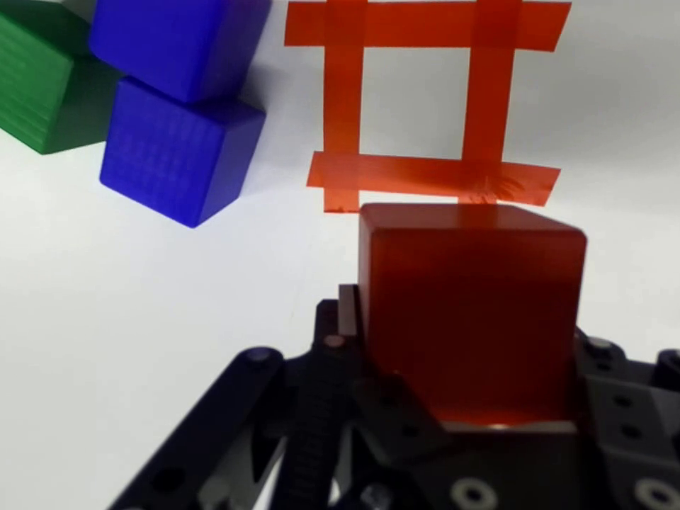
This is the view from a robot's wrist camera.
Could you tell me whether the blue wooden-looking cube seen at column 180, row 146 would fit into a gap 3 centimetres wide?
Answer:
Nope.
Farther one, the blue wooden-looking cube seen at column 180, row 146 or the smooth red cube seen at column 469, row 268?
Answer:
The blue wooden-looking cube.
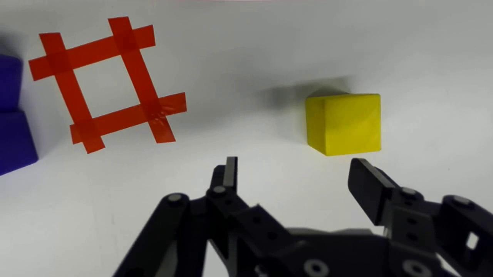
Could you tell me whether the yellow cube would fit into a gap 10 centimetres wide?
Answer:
Yep.
